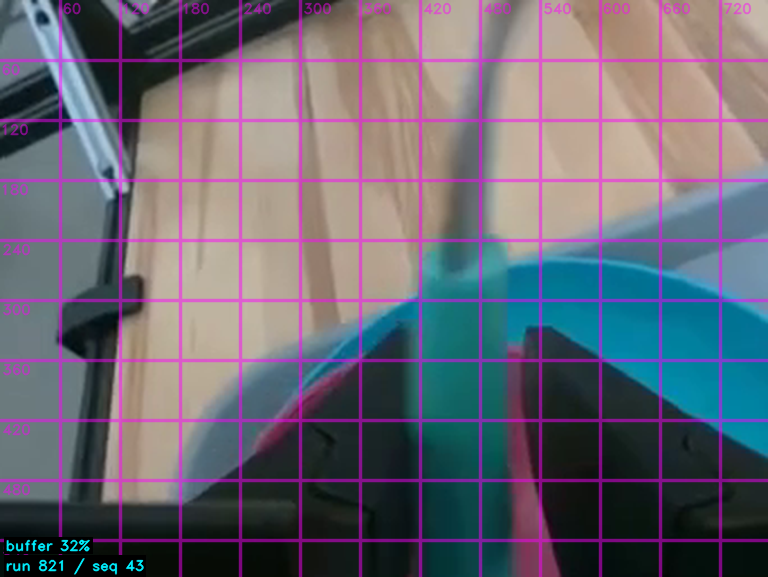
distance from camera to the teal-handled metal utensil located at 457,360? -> 3.1 inches
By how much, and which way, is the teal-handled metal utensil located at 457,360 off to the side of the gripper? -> 0.2 inches left
